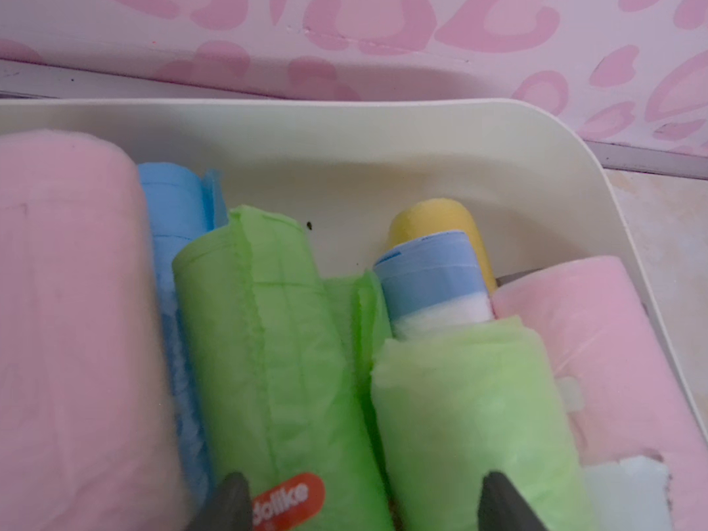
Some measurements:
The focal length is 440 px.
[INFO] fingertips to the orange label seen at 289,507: 2 centimeters
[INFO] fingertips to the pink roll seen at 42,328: 8 centimeters
